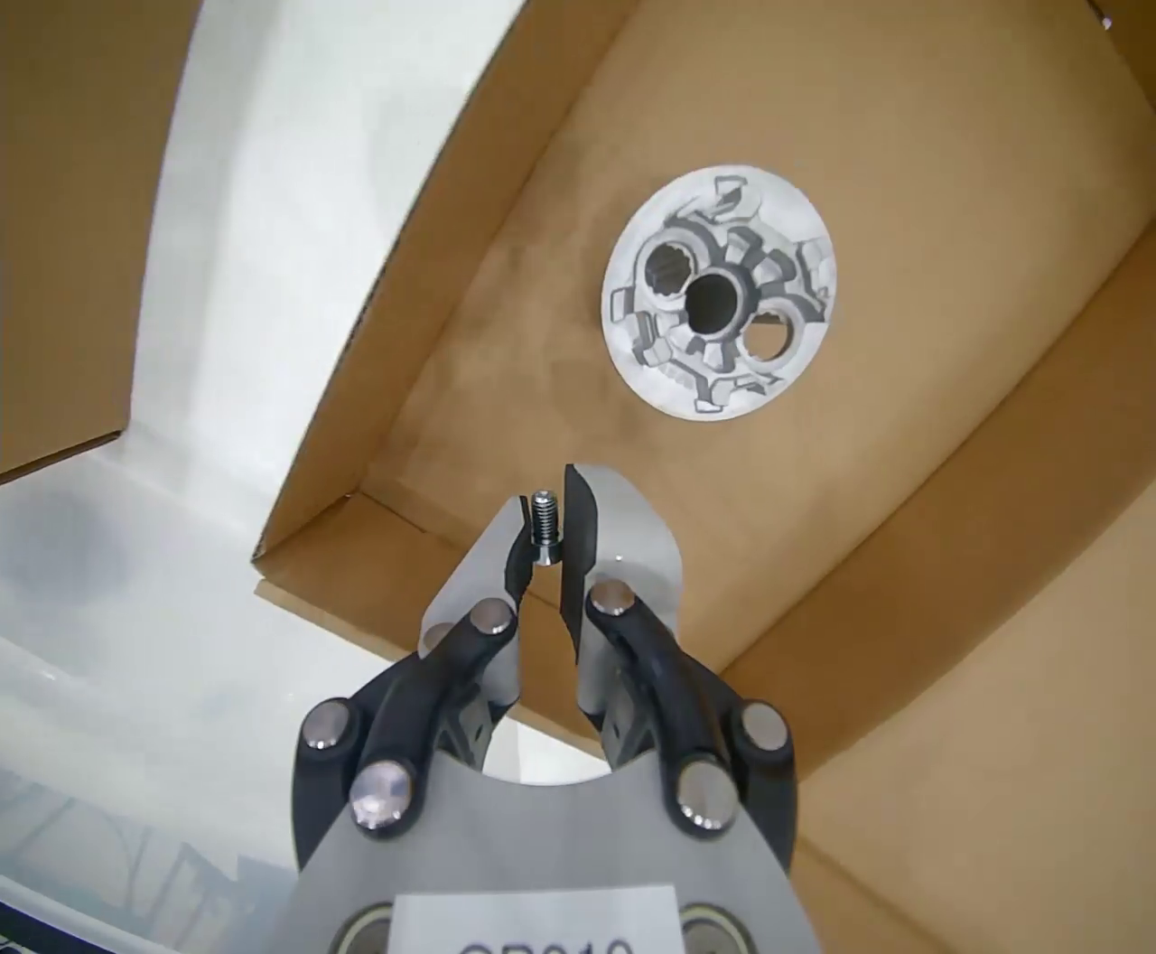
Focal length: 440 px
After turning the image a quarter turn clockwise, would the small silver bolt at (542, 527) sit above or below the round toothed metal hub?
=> Above
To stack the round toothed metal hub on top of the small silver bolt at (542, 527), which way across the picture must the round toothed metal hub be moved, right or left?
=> Left
